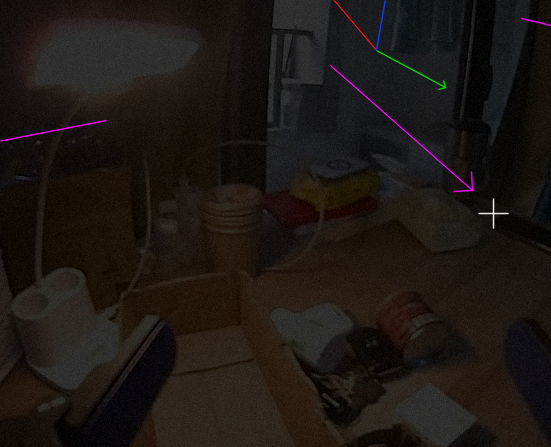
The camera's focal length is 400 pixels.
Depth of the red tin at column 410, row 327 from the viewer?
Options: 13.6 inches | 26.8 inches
13.6 inches
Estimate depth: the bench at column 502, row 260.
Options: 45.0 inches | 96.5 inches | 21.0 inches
21.0 inches
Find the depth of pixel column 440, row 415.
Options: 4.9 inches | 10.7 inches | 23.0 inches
10.7 inches
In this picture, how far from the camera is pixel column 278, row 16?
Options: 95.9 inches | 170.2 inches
95.9 inches
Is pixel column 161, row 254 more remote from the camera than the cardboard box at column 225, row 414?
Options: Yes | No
Yes
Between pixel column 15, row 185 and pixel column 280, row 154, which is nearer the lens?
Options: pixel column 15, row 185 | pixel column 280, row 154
pixel column 15, row 185
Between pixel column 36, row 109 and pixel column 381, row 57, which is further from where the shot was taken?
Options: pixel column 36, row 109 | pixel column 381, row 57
pixel column 381, row 57
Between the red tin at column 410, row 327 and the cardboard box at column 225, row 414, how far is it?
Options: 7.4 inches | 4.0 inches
7.4 inches
